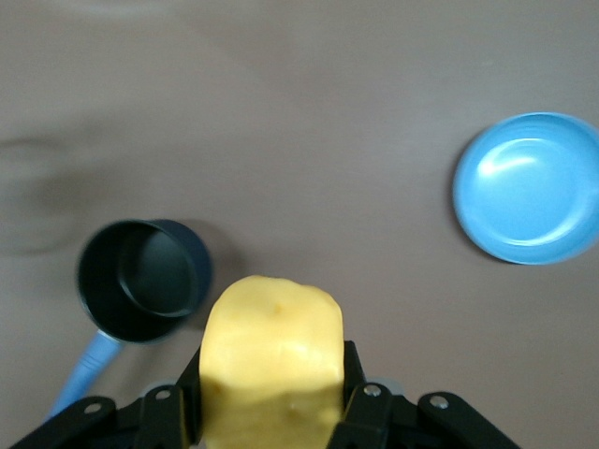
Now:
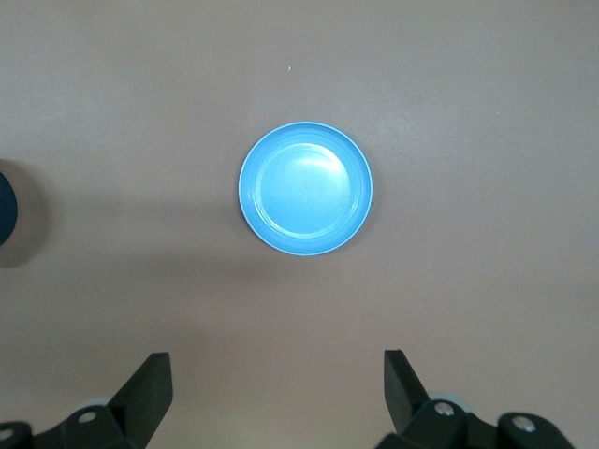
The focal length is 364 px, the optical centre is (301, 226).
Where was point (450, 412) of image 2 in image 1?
on the gripper
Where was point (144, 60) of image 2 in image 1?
[329, 88]
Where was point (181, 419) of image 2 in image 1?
out of view
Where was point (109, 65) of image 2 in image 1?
[292, 102]
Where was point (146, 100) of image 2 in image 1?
[336, 128]
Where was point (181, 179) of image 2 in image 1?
[384, 204]
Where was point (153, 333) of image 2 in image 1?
[372, 381]
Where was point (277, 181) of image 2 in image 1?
[495, 185]
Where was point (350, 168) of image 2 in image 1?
[581, 155]
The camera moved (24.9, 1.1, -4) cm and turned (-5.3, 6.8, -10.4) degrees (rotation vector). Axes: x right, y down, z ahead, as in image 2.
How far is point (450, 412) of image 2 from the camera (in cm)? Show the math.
Match in image 1: it moves with the camera, so can't triangulate
Estimated depth ≈ 10.1 cm
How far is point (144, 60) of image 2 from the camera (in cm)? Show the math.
Match in image 1: (329, 88)
Lens distortion: small
Without the rotation = (329, 88) rotated by (5.3, -6.8, 10.4) degrees = (315, 53)
Parallax in x = 315 − 144 = 171 px
Pixels from centre = 315 − 301 = 14 px
Depth = (focal length × move right − pixels from centre × move ahead) / parallax = (364 × 24.9 − 14 × (-4)) / 171 = (9063.6 − (-56)) / 171 = 9119.6 / 171 = 53.3 cm
